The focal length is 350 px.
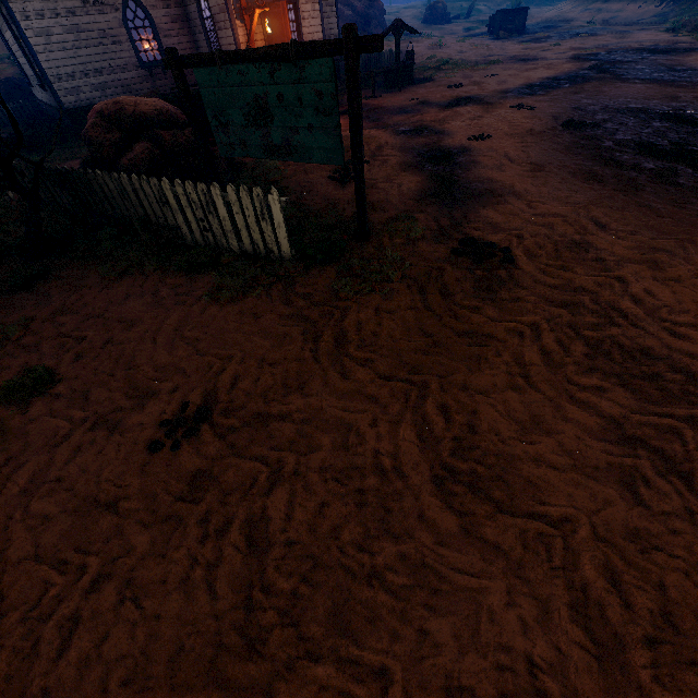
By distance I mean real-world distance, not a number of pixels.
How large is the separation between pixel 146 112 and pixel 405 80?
14.5 m

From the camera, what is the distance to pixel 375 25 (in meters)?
37.8

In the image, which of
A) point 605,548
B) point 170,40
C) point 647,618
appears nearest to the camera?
point 647,618

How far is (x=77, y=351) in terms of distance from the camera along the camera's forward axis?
12.9 ft

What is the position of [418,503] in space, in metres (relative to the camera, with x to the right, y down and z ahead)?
(0.47, 1.05, 2.37)

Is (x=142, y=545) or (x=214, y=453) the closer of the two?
(x=142, y=545)

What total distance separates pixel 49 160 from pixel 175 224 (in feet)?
31.8

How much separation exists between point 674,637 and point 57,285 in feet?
23.7

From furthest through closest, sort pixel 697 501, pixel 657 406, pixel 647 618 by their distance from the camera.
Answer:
pixel 657 406 > pixel 697 501 > pixel 647 618

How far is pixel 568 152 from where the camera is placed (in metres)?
7.24

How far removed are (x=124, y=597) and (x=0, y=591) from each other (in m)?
0.86

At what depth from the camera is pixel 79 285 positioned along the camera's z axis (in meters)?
5.11

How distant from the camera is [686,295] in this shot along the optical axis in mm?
3635

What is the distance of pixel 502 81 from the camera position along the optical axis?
14.4 m

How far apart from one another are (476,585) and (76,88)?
64.9 feet

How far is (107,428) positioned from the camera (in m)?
3.12

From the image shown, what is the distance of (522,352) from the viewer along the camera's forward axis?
327cm

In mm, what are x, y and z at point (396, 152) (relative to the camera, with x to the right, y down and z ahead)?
(1107, -4592, 8141)

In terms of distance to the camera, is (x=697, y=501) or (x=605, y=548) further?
(x=697, y=501)

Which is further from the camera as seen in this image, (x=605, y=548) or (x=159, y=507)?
(x=159, y=507)

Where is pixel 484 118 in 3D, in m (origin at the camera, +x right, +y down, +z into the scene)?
(3.92, -6.66, 10.07)

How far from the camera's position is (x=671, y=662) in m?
1.70

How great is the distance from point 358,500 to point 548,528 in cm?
119
